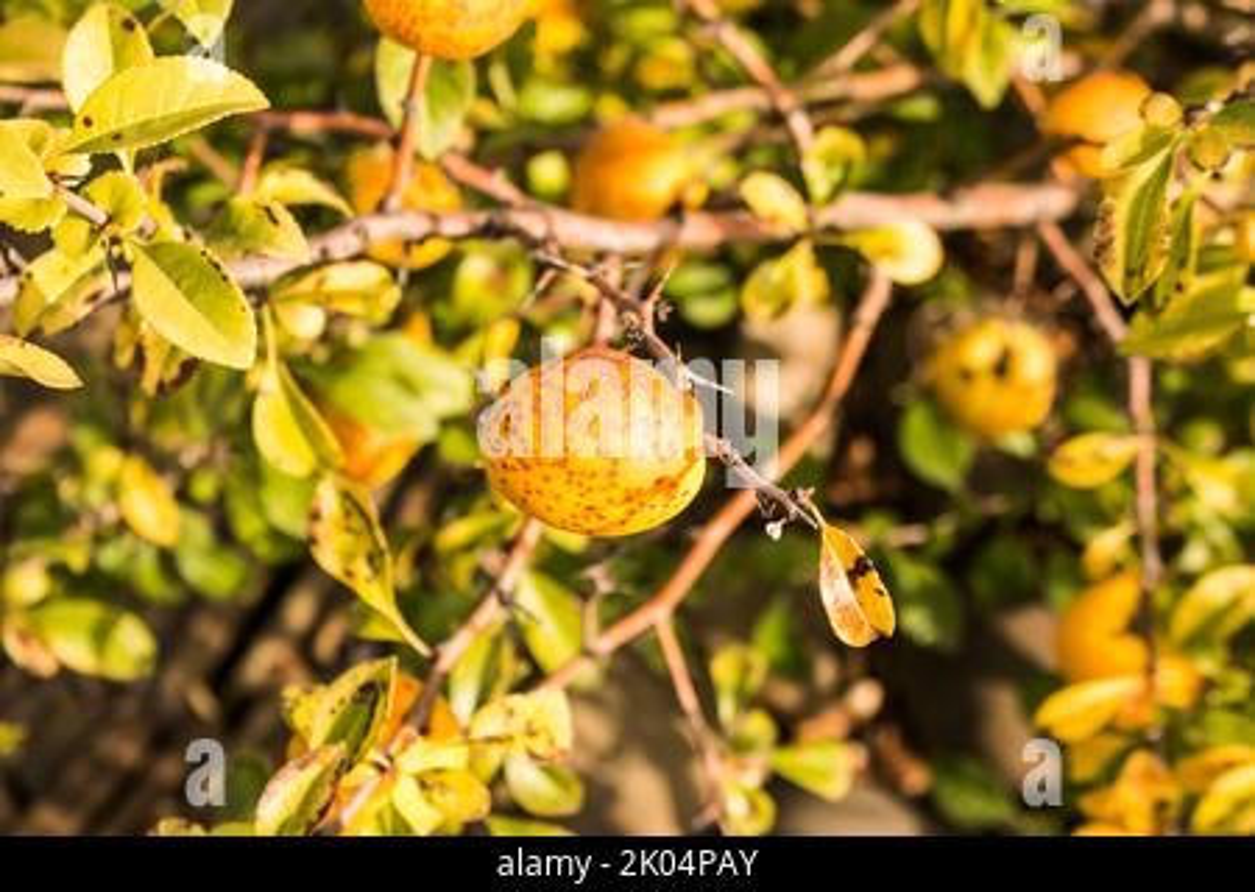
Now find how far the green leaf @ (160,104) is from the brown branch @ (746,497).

about 6.9 inches

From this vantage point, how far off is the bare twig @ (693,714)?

about 20.3 inches

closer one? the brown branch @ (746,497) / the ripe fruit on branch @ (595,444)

the ripe fruit on branch

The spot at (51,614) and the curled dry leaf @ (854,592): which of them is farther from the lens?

the spot at (51,614)

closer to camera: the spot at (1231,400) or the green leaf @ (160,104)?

the green leaf @ (160,104)

